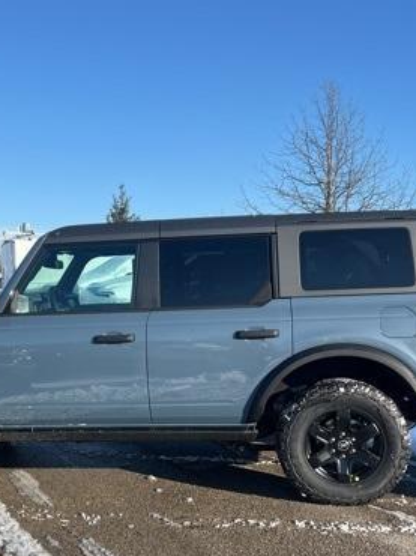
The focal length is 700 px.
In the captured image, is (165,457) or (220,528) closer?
(220,528)

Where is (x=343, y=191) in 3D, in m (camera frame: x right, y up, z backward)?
(3.71, 2.35, -20.20)

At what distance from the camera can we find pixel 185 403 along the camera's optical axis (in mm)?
4899

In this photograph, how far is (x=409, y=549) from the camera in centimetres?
407

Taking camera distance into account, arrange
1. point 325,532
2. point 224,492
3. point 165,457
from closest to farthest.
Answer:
point 325,532 < point 224,492 < point 165,457

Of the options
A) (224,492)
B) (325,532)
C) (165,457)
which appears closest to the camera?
(325,532)

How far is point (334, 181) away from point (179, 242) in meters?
15.7

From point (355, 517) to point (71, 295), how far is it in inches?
99.0

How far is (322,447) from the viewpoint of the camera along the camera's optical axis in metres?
4.82

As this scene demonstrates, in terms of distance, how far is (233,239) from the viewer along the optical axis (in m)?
5.07

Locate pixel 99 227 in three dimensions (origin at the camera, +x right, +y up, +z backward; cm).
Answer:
(-81, 37, -525)

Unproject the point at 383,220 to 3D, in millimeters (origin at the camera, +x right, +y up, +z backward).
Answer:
(1195, 386, -5001)

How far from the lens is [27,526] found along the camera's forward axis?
4386mm

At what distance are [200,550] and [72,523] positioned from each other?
0.96m

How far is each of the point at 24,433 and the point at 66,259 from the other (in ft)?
4.38

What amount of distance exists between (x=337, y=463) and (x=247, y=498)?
71 centimetres

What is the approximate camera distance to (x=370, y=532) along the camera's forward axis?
14.2ft

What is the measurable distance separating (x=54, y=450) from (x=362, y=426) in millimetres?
3166

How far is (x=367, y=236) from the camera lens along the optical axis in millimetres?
5003

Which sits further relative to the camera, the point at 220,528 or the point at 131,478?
the point at 131,478

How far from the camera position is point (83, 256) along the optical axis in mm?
5179

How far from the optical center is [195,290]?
5.00m
